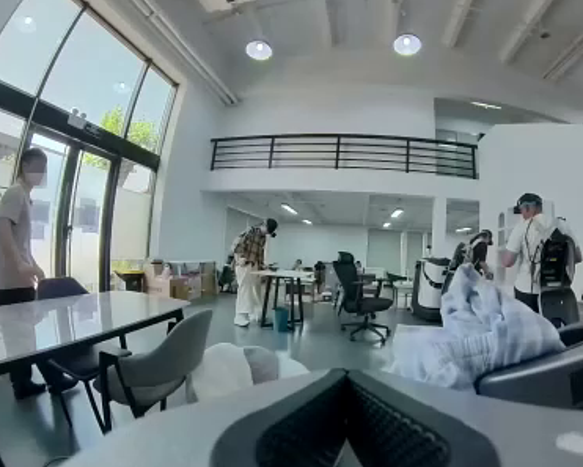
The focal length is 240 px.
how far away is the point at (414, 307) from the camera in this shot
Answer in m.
3.520 m.
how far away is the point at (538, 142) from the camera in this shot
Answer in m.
2.005 m.
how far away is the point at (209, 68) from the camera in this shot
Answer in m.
4.542 m.
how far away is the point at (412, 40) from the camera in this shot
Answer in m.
3.255 m.
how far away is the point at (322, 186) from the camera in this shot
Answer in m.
4.681 m.
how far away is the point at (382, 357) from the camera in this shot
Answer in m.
2.015 m.
